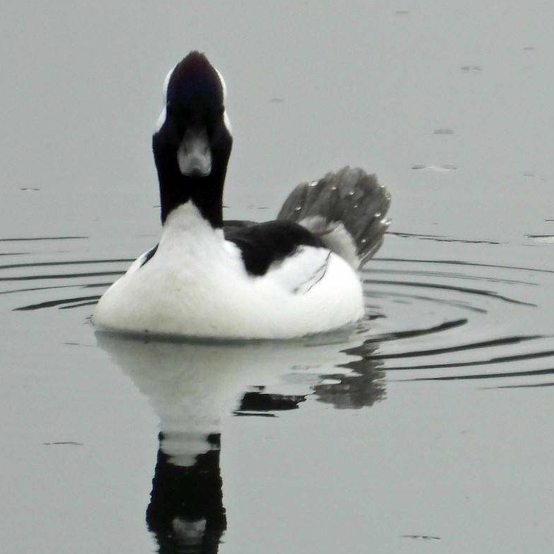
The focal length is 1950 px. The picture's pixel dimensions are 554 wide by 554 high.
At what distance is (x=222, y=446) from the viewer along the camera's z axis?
26.3 ft

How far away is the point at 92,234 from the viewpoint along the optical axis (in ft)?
43.0

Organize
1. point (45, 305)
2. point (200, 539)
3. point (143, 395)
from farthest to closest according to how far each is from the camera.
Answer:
point (45, 305) > point (143, 395) > point (200, 539)

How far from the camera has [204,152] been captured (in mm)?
10146

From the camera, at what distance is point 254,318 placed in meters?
10.1

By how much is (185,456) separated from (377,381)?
1623 mm

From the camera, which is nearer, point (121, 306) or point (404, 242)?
point (121, 306)

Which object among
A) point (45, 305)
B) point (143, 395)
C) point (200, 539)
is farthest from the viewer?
point (45, 305)

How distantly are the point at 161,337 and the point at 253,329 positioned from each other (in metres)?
0.49

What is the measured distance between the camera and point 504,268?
12274 mm

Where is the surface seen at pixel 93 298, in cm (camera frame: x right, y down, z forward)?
(-109, 13, 1156)

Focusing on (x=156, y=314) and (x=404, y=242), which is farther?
(x=404, y=242)

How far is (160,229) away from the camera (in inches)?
522

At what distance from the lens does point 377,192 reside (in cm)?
1272

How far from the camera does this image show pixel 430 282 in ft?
39.4

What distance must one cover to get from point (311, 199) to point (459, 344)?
2.95 m

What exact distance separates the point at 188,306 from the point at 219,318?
0.17m

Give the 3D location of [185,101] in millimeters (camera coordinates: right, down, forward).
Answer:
(-478, -910, 10130)

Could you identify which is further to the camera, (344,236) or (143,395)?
(344,236)

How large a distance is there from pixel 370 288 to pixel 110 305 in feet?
7.33

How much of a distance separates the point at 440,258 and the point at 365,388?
11.8ft

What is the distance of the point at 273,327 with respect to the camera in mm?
10203

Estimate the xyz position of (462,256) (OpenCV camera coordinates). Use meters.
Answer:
(1.19, -0.13, 12.57)
